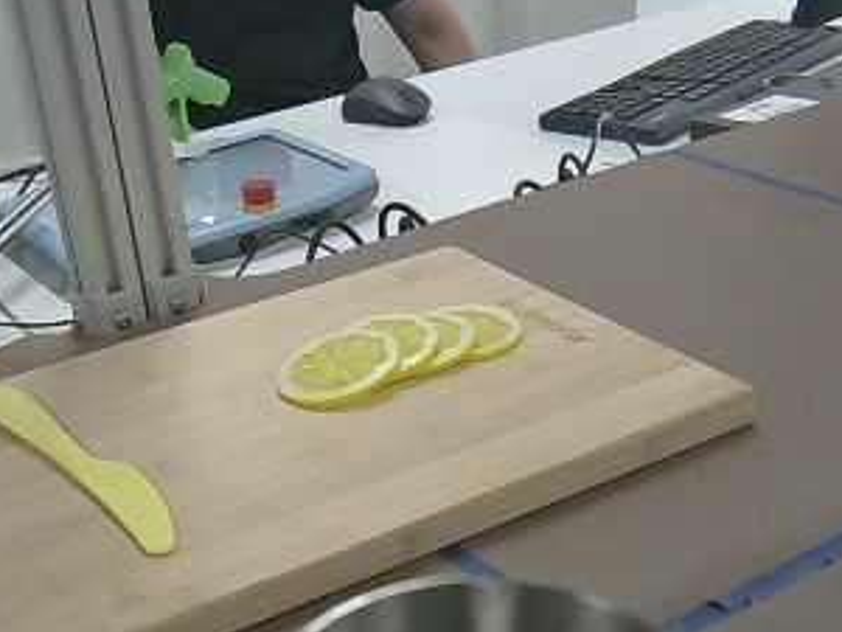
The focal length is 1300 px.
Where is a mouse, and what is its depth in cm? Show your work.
Position in the image: (380, 105)
Opposite edges: (341, 102), (430, 102)
Apparent size = 430 - 341 = 89 px
Real size: about 9.9 cm
Distance = focal length * real size / apparent size = 1300 * 9.9 / 89 = 144.6 cm
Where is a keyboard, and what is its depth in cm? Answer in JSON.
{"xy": [705, 74], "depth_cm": 138.7}
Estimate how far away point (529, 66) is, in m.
1.554
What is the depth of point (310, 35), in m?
1.850
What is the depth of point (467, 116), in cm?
139.8
